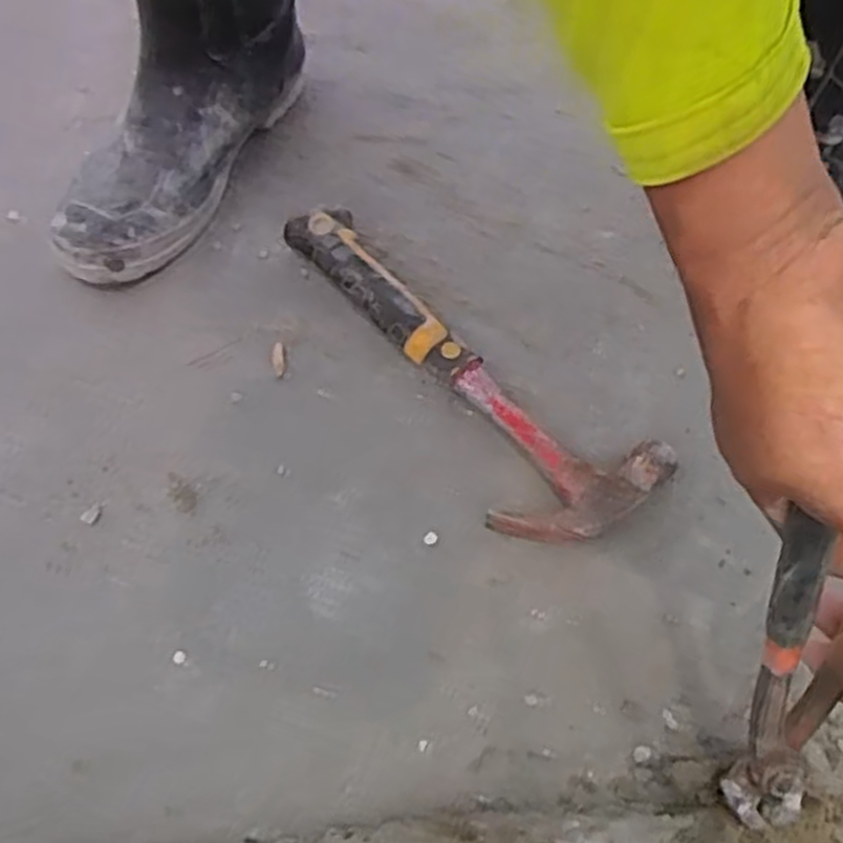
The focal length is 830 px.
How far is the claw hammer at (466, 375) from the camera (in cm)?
48.4
